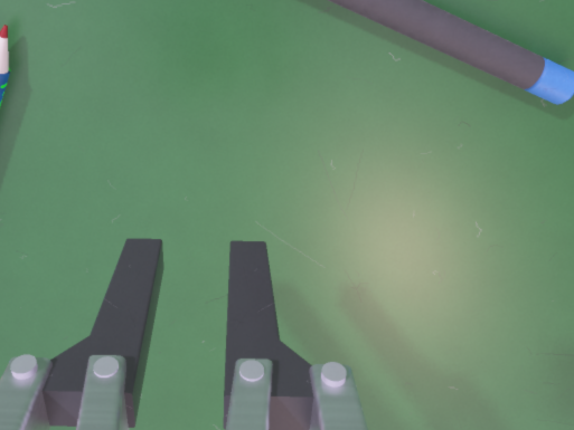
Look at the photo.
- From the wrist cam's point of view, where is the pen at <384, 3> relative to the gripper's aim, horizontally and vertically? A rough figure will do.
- Right 5 cm and up 5 cm
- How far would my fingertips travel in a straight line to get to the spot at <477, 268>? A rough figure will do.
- 12 cm
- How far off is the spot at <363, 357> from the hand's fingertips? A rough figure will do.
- 12 cm
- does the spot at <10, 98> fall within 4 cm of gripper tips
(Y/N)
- N
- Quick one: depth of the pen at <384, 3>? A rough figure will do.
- 16 cm
